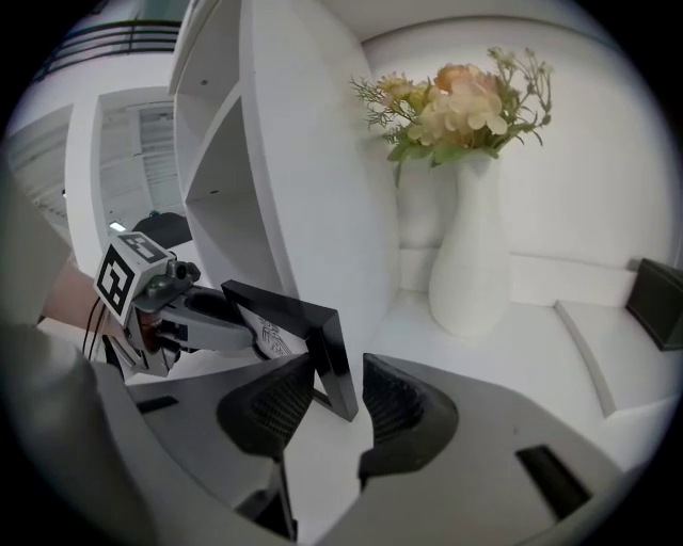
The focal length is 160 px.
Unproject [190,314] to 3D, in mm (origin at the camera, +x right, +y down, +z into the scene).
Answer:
(-148, 40, 125)

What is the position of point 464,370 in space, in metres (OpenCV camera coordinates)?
(0.130, 0.100, 0.126)

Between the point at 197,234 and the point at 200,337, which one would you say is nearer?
the point at 200,337

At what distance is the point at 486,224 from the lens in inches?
4.67

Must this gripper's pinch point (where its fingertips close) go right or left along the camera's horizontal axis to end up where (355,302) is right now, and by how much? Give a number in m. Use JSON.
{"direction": "right", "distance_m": 0.024}

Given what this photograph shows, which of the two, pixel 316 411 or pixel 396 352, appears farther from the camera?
pixel 396 352

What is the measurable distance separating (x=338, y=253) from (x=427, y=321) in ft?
0.557

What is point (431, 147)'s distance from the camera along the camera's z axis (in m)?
0.107

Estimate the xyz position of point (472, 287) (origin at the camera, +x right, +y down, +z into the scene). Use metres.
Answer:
(0.140, 0.014, 0.140)

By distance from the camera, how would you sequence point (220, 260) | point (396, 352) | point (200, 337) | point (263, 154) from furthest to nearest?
point (220, 260)
point (396, 352)
point (200, 337)
point (263, 154)

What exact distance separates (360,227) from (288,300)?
0.306 ft

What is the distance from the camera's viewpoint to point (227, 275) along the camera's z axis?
0.279m

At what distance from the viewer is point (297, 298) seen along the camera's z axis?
99mm

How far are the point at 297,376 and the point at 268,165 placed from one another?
0.116m

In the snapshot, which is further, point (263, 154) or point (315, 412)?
point (315, 412)

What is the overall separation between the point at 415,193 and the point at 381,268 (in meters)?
0.140

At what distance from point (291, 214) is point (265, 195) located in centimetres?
1.8

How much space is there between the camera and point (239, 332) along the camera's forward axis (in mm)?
143

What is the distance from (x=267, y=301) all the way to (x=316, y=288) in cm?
3.7

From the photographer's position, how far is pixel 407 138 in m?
0.127

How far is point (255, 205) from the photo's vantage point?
0.999 ft

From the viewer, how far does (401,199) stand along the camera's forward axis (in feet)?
0.791

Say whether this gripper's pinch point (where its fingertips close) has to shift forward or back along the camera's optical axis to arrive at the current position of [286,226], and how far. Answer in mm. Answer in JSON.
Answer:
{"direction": "back", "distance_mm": 22}

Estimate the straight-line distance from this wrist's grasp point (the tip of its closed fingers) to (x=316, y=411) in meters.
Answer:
0.079

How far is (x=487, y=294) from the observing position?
0.438ft

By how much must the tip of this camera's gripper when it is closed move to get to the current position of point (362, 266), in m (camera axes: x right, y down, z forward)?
(0.031, -0.061, 0.053)

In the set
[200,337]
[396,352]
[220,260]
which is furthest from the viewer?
[220,260]
